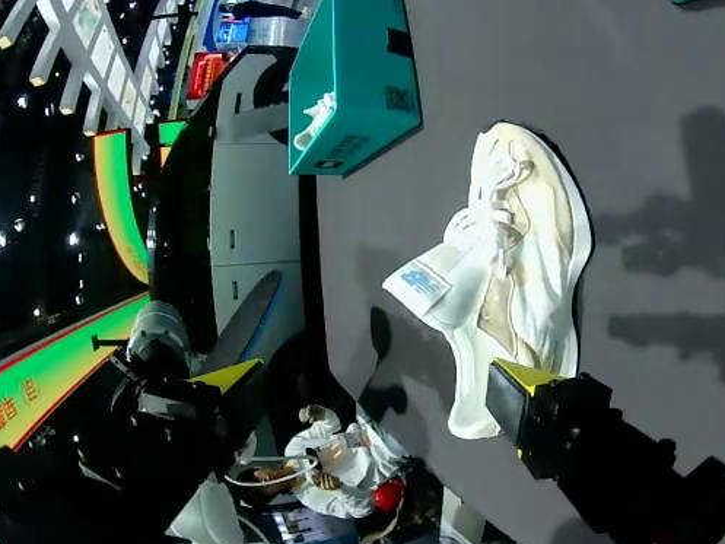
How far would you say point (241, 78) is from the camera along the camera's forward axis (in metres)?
2.297

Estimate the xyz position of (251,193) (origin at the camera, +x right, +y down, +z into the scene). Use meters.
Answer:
(-0.935, -0.649, 2.421)

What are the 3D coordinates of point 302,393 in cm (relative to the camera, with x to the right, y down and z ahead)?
(-54.1, 108.8, 259.5)

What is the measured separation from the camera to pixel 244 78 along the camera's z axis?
230.7 cm

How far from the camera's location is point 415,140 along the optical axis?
0.452 meters

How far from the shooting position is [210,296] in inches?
94.53

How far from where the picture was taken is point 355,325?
0.774m

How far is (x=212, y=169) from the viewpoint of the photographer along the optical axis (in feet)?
7.483

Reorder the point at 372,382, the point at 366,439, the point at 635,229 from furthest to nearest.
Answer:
1. the point at 366,439
2. the point at 372,382
3. the point at 635,229

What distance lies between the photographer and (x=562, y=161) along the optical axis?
23.0 centimetres

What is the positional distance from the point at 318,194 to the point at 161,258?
197.5cm

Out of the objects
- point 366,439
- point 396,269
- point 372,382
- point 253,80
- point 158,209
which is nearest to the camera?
point 396,269

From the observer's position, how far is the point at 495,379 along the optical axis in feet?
0.316

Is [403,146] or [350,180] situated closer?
[403,146]

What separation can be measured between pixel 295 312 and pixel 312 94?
2.095m

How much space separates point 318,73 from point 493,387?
819mm

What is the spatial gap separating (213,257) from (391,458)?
1984mm

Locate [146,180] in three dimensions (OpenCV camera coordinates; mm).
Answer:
(-4355, -1751, 4895)

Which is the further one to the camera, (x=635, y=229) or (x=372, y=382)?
(x=372, y=382)

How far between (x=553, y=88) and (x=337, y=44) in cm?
30.9

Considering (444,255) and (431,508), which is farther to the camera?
(431,508)

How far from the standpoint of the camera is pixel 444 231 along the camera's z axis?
415 mm

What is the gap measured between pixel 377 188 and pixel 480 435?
48.4cm
